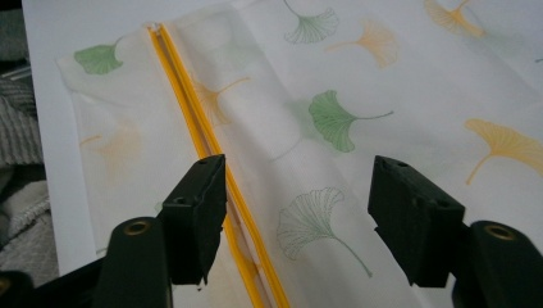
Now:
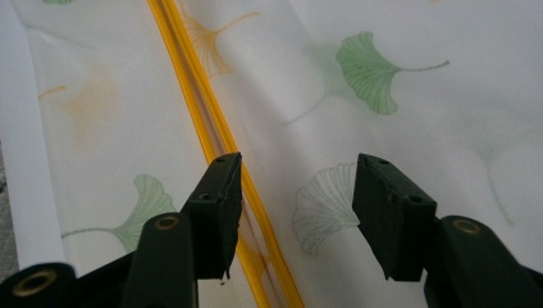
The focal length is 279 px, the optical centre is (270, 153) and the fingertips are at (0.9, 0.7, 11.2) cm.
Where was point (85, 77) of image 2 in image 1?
[115, 128]
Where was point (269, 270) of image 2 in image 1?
[260, 273]
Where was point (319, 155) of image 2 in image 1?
[297, 184]
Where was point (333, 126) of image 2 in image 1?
[307, 162]
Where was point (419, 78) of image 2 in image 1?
[371, 125]
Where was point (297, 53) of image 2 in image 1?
[279, 107]
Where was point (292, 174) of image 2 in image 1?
[275, 198]
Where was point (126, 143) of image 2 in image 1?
[148, 178]
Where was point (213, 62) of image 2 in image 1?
[215, 115]
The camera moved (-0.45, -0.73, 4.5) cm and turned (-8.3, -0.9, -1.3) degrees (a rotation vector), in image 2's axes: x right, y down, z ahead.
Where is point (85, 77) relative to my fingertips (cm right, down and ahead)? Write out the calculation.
Same point in image 1: (115, 128)
Lens distortion: small
Corrected for the turn = (115, 128) rotated by (8.3, 0.9, 1.3) degrees = (118, 83)
Shift in x = 118 - 85 = 33 px
Pixels from centre = 118 - 270 = -152 px
Depth = (focal length * move right - pixels from centre * move ahead) / shift = (279 * (-0.45) - (-152) * 4.5) / 33 = (-125.55 - (-684)) / 33 = 558.45 / 33 = 16.9 cm
Right of the camera ≈ -11.4 cm
Down from the camera ≈ -4.7 cm
From the fingertips = (right, down, depth) - fingertips = (-11.4, -4.7, 16.9) - (0.9, 0.7, 11.2) = (-12.3, -5.4, 5.7) cm
Would closing now pinch that exact spot? no
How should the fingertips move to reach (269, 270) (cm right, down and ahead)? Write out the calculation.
Same point in image 1: (260, 273)
Lens distortion: small
Corrected for the turn = (260, 273) rotated by (8.3, 0.9, 1.3) degrees = (263, 227)
Shift in y = 227 - 270 = -43 px
Pixels from centre = 227 - 153 = 74 px
Depth = (focal length * move down - pixels from centre * move ahead) / shift = (279 * (-0.73) - 74 * 4.5) / (-43) = (-203.67 - 333) / (-43) = -536.67 / (-43) = 12.5 cm
Right of the camera = (x - centre x) * depth / focal length = (269 - 270) * 12.5 / 279 = 0.0 cm
Down from the camera = (y - centre y) * depth / focal length = (270 - 153) * 12.5 / 279 = 5.2 cm
From the fingertips = (right, down, depth) - fingertips = (0.0, 5.2, 12.5) - (0.9, 0.7, 11.2) = (-0.9, 4.5, 1.3) cm
Would closing now pinch that exact spot? no
